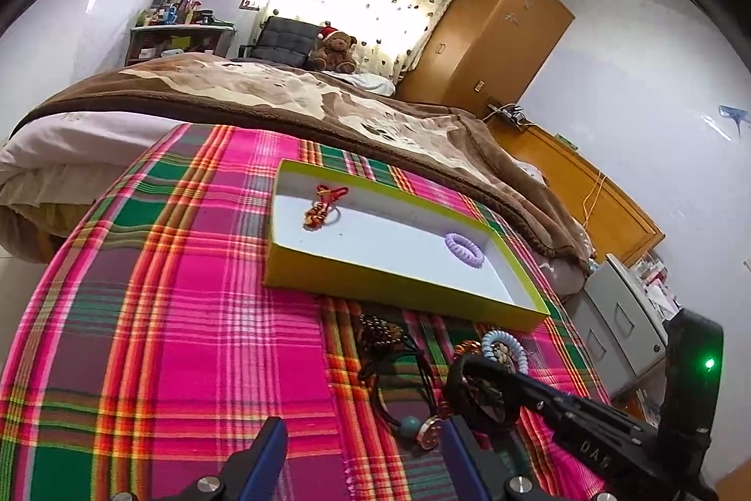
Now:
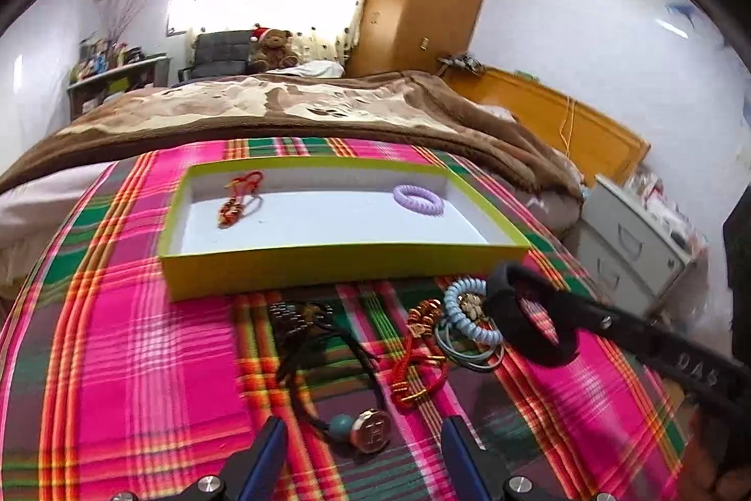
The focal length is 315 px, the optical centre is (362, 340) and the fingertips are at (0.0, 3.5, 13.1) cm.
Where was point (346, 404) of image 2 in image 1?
[409, 409]
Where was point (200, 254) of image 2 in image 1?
[314, 255]
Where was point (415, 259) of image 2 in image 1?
[460, 303]
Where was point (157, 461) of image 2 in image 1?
[248, 429]
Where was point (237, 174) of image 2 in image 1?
[321, 181]
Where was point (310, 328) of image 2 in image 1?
[396, 344]
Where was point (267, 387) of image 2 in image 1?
[351, 383]
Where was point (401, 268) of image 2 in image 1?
[449, 308]
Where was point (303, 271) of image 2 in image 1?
[385, 292]
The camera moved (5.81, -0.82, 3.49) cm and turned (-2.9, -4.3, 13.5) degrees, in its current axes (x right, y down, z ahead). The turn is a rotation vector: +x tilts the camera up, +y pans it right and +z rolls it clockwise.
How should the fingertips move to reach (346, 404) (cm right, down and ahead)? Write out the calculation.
In image 1: (409, 409)
Lens distortion: small
With the camera's turn undone = (409, 409) rotated by (2.9, 4.3, -13.5) degrees = (446, 378)
Shift in x = 446 - 346 = 100 px
Pixels from centre = 446 - 362 = 84 px
Depth = (focal length × move right - pixels from centre × move ahead) / shift = (315 × 5.81 - 84 × 3.49) / 100 = (1830.15 - 293.16) / 100 = 1536.99 / 100 = 15.4 cm
Right of the camera = (x - centre x) × depth / focal length = (346 - 362) × 15.4 / 315 = -0.8 cm
Down from the camera = (y - centre y) × depth / focal length = (404 - 340) × 15.4 / 315 = 3.1 cm
From the fingertips = (right, down, depth) - fingertips = (-0.8, 3.1, 15.4) - (0.0, 3.5, 13.1) = (-0.8, -0.4, 2.3) cm
Is that point where the fingertips would close? no
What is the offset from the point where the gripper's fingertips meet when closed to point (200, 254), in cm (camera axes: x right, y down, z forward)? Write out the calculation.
In image 1: (314, 255)
Lens distortion: too large to triangulate
Depth ≈ 14.7 cm
Right of the camera ≈ -8.7 cm
Down from the camera ≈ -4.6 cm
From the fingertips = (right, down, depth) - fingertips = (-8.7, -4.6, 14.7) - (0.0, 3.5, 13.1) = (-8.7, -8.1, 1.6) cm
Is that point where the fingertips would close? no
